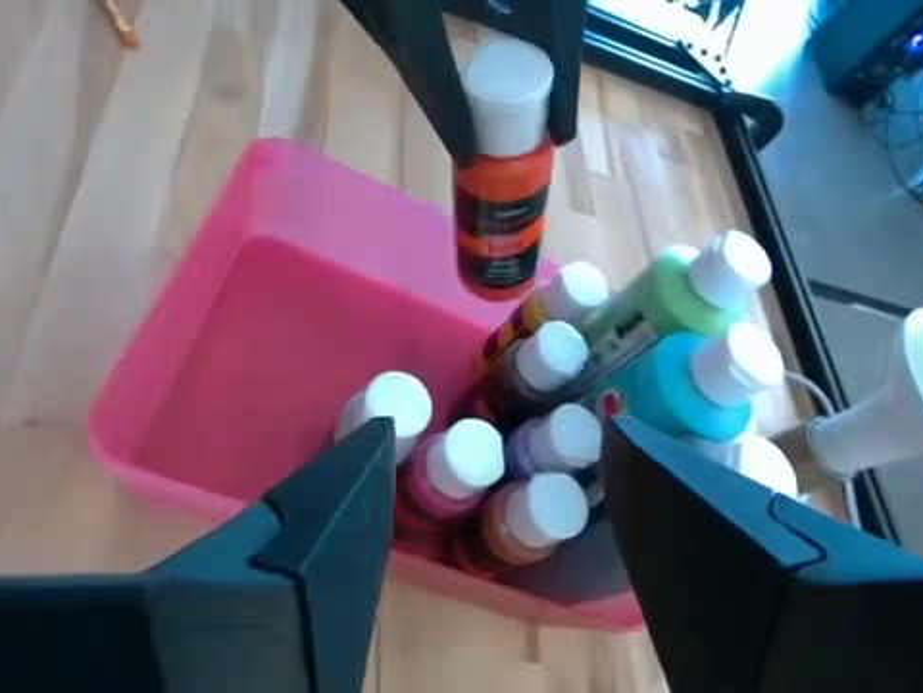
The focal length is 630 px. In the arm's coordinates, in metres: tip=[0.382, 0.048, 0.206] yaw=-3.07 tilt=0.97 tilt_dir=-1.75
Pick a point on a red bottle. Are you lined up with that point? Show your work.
Red bottle: pixel (500, 183)
Going straight down, the gripper lands at: (315, 626)
Error right in the image ≈ 0.013 m
Error up in the image ≈ 0.094 m
Image right, in the arm's axes = (cos(yaw), sin(yaw)) = (cos(-3.07), sin(-3.07)) = (-0.997, -0.072)
Image up, in the arm's axes = (-sin(yaw), cos(yaw)) = (0.072, -0.997)
Move = error right × image right + error up × image up = 0.013 × (-0.997, -0.072) + 0.094 × (0.072, -0.997) = (-0.006, -0.095) m
New position = tip + move = (0.382, 0.048) + (-0.006, -0.095) = (0.376, -0.047) m
Distance to move = √((-0.006)² + (-0.095)²) = 0.095 m
Lined up (within 0.02 m)? 0.095 ≥ 0.02, so no
